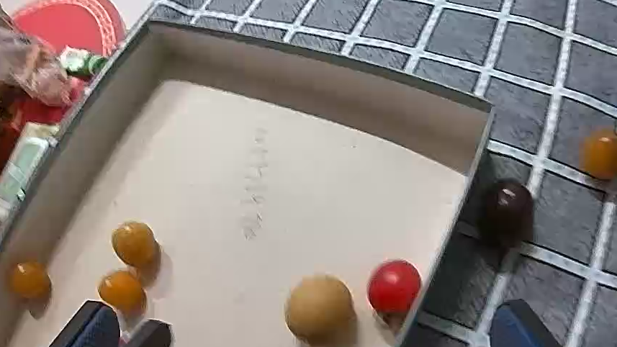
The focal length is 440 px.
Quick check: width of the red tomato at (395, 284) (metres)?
Just about 0.020 m.
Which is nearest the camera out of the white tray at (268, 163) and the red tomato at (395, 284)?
That would be the red tomato.
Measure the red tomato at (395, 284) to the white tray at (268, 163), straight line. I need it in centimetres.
approx 9.1 cm
